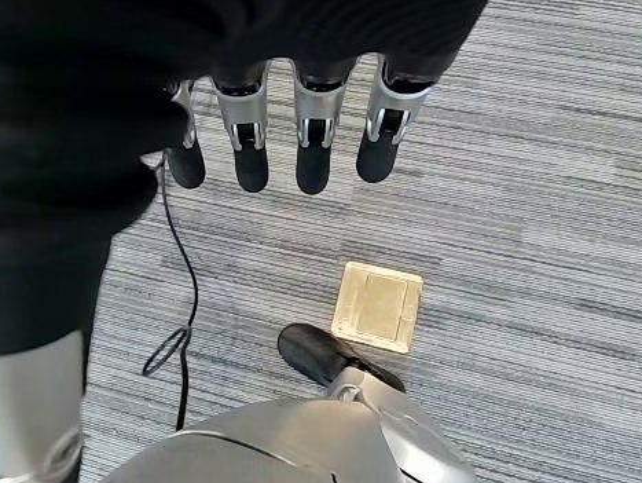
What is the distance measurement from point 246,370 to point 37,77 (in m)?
0.573

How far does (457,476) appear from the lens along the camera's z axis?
397 mm

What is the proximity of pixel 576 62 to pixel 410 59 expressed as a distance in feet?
2.251

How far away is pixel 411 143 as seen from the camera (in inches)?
25.58

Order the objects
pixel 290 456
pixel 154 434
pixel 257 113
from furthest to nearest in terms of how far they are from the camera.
pixel 154 434, pixel 257 113, pixel 290 456

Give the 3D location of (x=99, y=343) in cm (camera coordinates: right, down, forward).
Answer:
(-31.8, 14.6, 58.7)

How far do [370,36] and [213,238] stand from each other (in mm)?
557

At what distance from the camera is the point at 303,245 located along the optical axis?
24.21 inches

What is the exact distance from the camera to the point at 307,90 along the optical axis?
0.144m

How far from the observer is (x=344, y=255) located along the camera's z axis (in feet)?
2.013

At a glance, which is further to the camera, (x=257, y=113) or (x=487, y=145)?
(x=487, y=145)

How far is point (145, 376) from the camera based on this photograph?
574mm

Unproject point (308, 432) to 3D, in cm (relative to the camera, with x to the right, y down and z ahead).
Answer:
(-0.5, 7.6, 16.7)

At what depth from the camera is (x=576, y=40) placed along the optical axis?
0.674 metres

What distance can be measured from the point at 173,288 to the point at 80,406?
563 mm

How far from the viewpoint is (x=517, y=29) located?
0.676 meters

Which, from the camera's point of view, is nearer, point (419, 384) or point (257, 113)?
point (257, 113)
